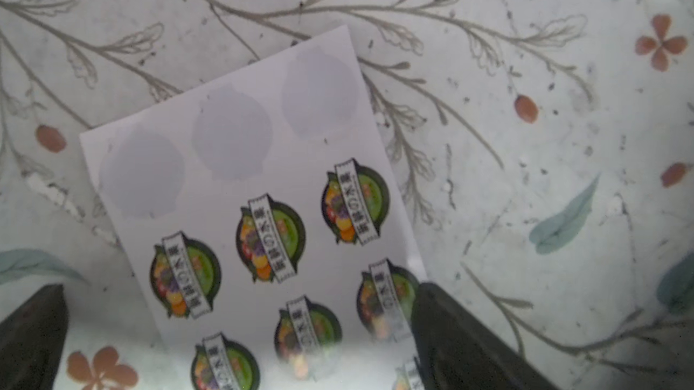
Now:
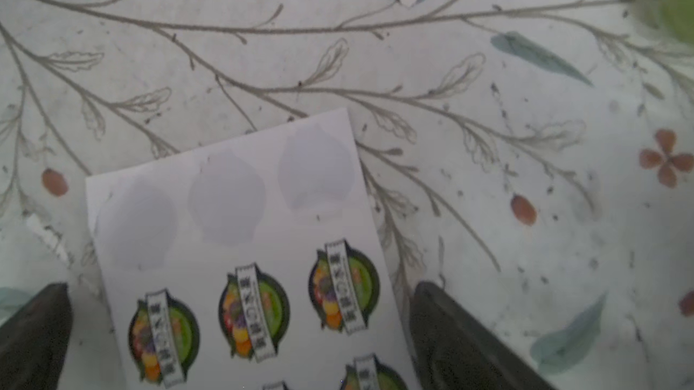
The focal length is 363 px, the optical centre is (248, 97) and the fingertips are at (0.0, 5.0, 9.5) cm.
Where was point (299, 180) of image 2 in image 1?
[304, 106]
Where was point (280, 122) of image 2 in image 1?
[283, 48]
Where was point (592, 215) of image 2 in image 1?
[589, 106]
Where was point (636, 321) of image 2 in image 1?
[622, 197]
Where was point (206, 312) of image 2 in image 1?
[224, 246]
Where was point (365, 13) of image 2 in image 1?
out of view
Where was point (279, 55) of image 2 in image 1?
out of view
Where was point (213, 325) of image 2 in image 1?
[232, 256]
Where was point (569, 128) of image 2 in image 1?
[572, 23]
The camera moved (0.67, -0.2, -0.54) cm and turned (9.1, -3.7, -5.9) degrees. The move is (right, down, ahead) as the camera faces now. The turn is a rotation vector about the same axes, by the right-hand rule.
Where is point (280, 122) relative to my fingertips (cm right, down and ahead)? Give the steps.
In image 1: (283, 48)
Lens distortion: small
Corrected for the turn = (283, 48) rotated by (-9.1, 3.7, 5.9) degrees = (308, 111)
Disparity in x = 308 - 280 = 28 px
Pixels from centre = 308 - 248 = 60 px
Depth = (focal length * move right - pixels from centre * move ahead) / disparity = (363 * 0.67 - 60 * (-0.54)) / 28 = (243.21 - (-32.4)) / 28 = 275.61 / 28 = 9.8 cm
Right of the camera = (x - centre x) * depth / focal length = (280 - 248) * 9.8 / 363 = 0.9 cm
Down from the camera = (y - centre y) * depth / focal length = (122 - 97) * 9.8 / 363 = 0.7 cm
From the fingertips = (right, down, depth) - fingertips = (0.9, 0.7, 9.8) - (0.0, 5.0, 9.5) = (0.9, -4.3, 0.3) cm
Between the fingers? no
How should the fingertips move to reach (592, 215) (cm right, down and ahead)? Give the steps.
In image 1: (589, 106)
Lens distortion: small
Corrected for the turn = (589, 106) rotated by (-9.1, 3.7, 5.9) degrees = (640, 207)
Disparity in x = 640 - 592 = 48 px
Pixels from centre = 640 - 248 = 392 px
Depth = (focal length * move right - pixels from centre * move ahead) / disparity = (363 * 0.67 - 392 * (-0.54)) / 48 = (243.21 - (-211.68)) / 48 = 454.89 / 48 = 9.5 cm
Right of the camera ≈ 9.1 cm
Down from the camera ≈ 2.9 cm
From the fingertips = (right, down, depth) - fingertips = (9.1, 2.9, 9.5) - (0.0, 5.0, 9.5) = (9.1, -2.1, 0.0) cm
Between the fingers? no
